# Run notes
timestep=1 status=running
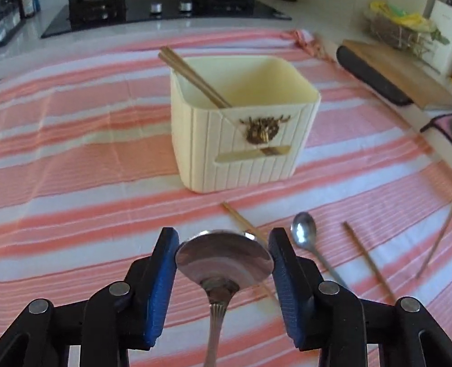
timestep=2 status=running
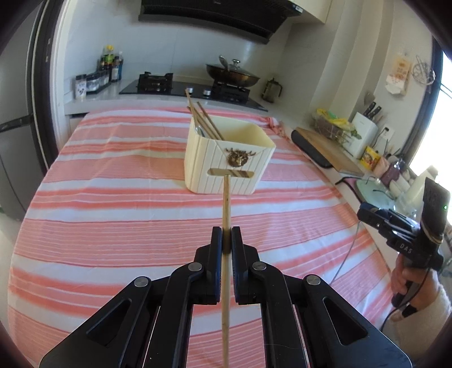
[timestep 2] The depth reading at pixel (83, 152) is fourteen inches.
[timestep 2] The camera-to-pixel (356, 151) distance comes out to thirty-one inches.
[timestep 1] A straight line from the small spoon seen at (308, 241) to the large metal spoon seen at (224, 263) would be nine inches long.
